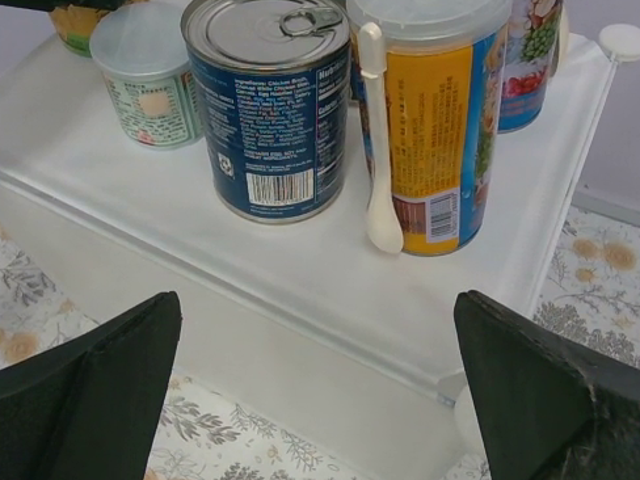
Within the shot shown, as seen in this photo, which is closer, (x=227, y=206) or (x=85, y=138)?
(x=227, y=206)

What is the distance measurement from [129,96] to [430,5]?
197 millimetres

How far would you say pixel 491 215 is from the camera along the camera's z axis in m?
0.302

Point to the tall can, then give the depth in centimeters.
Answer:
[441, 112], 21.3 centimeters

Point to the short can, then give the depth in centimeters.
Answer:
(146,85), 30.1 centimeters

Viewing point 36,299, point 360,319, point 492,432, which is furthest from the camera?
point 36,299

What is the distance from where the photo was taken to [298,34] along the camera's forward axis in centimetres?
25.0

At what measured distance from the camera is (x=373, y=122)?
0.224 metres

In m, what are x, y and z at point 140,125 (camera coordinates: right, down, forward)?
(-0.116, -0.074, 0.331)

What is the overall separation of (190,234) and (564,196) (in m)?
0.222

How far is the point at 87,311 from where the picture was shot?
55.1 centimetres

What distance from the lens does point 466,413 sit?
231 mm

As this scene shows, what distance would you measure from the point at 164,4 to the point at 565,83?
0.903 feet

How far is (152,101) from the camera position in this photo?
31.2 centimetres

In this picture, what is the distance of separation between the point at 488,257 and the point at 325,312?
0.317ft

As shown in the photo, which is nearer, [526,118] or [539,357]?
[539,357]

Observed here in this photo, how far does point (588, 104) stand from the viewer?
341 mm

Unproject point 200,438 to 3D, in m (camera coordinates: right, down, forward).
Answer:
(-0.124, 0.205, 0.531)

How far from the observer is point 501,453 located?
0.370 ft
